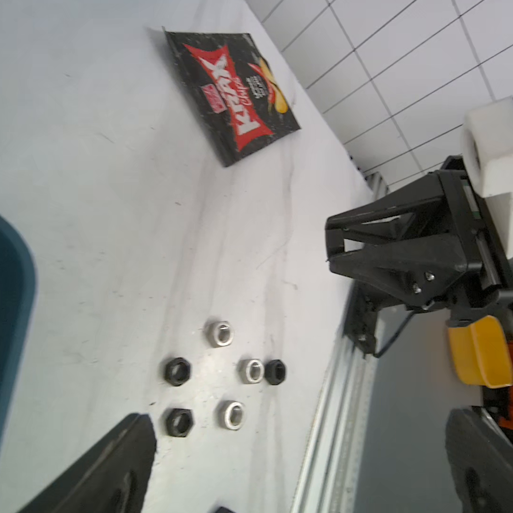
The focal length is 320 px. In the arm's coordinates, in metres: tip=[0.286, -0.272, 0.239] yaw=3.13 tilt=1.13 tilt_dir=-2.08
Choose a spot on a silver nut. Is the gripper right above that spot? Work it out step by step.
Silver nut: pixel (251, 367)
Going straight down, the gripper lands at: (79, 413)
Offset right in the picture ≈ 0.159 m
Offset up in the picture ≈ 0.042 m
Picture right, in the arm's axes = (cos(yaw), sin(yaw)) = (cos(3.13), sin(3.13)) = (-1.000, 0.012)
Picture up, in the arm's axes = (-sin(yaw), cos(yaw)) = (-0.012, -1.000)
Move = offset right × picture right + offset up × picture up = 0.159 × (-1.000, 0.012) + 0.042 × (-0.012, -1.000) = (-0.160, -0.040) m
Goal = tip + move = (0.286, -0.272) + (-0.160, -0.040) = (0.126, -0.312) m
Distance to move = √((-0.160)² + (-0.040)²) = 0.165 m
Lined up (within 0.02 m)? 0.165 ≥ 0.02, so no
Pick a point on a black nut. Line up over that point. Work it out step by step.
Black nut: pixel (178, 422)
Going straight down, the gripper lands at: (79, 413)
Offset right in the picture ≈ 0.079 m
Offset up in the picture ≈ -0.007 m
Picture right, in the arm's axes = (cos(yaw), sin(yaw)) = (cos(3.13), sin(3.13)) = (-1.000, 0.012)
Picture up, in the arm's axes = (-sin(yaw), cos(yaw)) = (-0.012, -1.000)
Move = offset right × picture right + offset up × picture up = 0.079 × (-1.000, 0.012) + (-0.007) × (-0.012, -1.000) = (-0.079, 0.008) m
Goal = tip + move = (0.286, -0.272) + (-0.079, 0.008) = (0.207, -0.264) m
Distance to move = √((-0.079)² + 0.008²) = 0.079 m
Lined up to begin with (within 0.02 m)? 0.079 ≥ 0.02, so no
